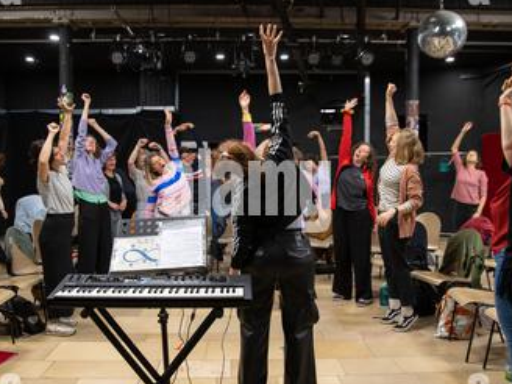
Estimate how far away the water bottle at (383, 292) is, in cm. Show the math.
Edges: (384, 281), (383, 306)
Physical size: about 25.3 cm
Apparent size = sqrt((384 - 383)^2 + (306 - 281)^2) = 25 px
Focal length: about 530 px
Distance = focal length * physical size / apparent size = 530 * 25.3 / 25 = 536.4 cm
